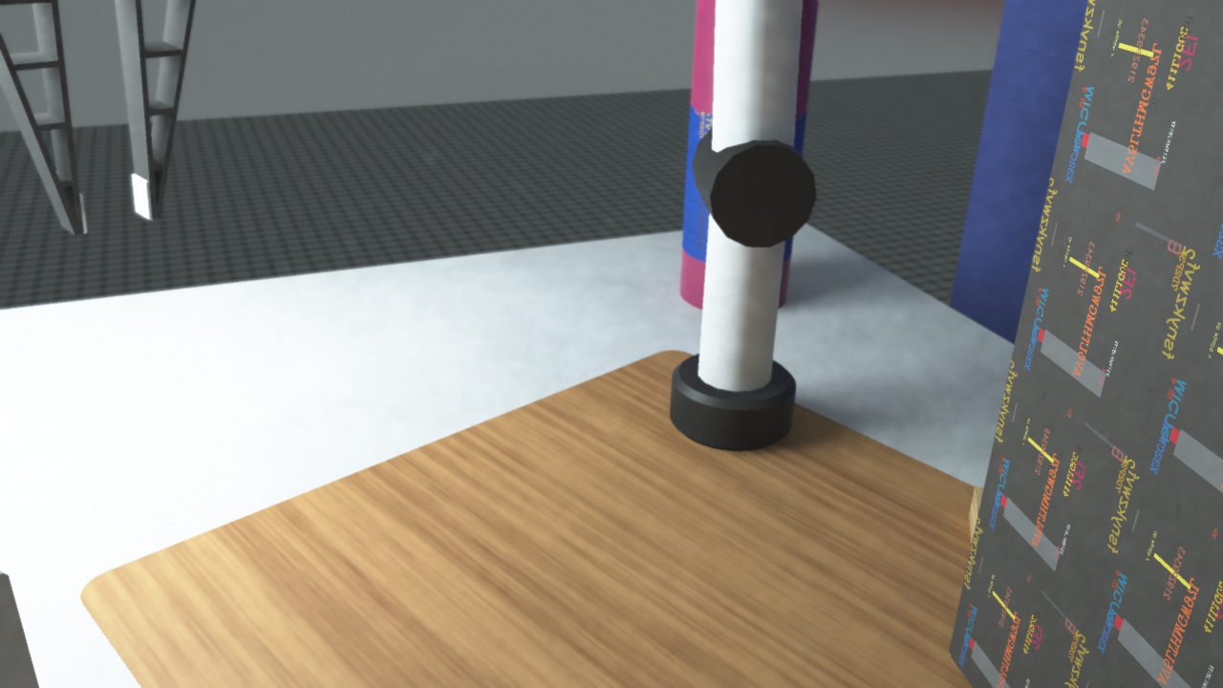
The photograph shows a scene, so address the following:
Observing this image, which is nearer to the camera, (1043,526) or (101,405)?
(1043,526)

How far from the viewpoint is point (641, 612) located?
50.6 cm

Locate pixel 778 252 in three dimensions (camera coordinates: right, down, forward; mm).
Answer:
(96, -53, 607)

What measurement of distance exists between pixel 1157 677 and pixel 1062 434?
0.290 ft

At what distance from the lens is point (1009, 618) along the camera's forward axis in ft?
1.418

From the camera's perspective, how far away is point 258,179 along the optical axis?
12.352 feet

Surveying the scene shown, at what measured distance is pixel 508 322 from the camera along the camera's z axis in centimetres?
80.4

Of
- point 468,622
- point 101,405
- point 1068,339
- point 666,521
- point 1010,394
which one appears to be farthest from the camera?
point 101,405

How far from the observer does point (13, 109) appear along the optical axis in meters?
0.527

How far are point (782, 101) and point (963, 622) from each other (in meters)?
0.279

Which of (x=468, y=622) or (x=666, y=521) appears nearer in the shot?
(x=468, y=622)

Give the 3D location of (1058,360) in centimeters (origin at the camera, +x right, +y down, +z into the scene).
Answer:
(16.5, 0.6, 38.9)

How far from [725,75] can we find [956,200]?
3.435 meters

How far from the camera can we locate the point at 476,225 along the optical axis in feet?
11.084

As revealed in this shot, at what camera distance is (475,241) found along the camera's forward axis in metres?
3.251

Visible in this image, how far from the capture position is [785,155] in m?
0.566

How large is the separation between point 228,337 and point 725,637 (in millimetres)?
454

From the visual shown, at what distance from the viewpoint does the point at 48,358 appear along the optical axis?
72.8cm

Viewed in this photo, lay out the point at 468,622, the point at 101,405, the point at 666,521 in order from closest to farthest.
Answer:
the point at 468,622, the point at 666,521, the point at 101,405

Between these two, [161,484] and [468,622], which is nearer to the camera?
[468,622]

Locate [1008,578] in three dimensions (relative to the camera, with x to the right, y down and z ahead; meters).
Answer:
(0.163, 0.096, 0.431)

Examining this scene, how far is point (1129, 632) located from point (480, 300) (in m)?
0.573

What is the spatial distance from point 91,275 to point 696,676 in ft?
9.458
